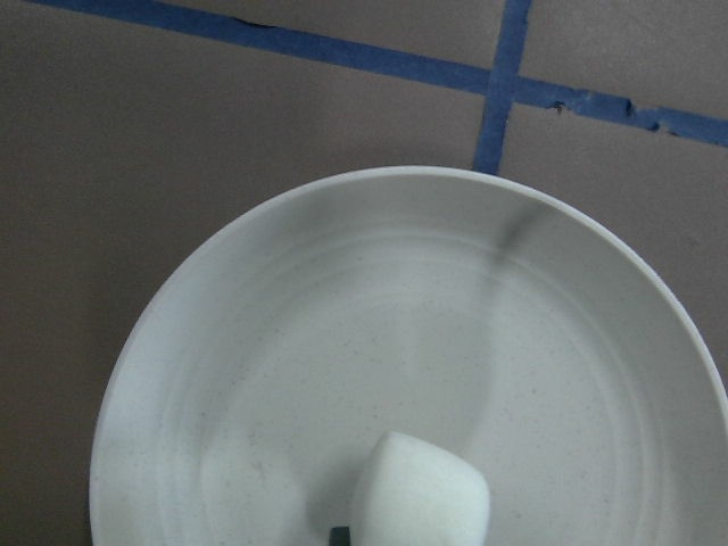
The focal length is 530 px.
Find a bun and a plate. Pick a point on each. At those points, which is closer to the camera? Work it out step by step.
Bun: pixel (422, 496), depth: about 14.2 cm
Plate: pixel (283, 375), depth: about 18.8 cm
Comparison: 14.2 < 18.8
Closer to the camera: bun
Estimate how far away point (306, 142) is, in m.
0.196
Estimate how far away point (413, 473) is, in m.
0.146
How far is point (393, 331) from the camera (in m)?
0.189
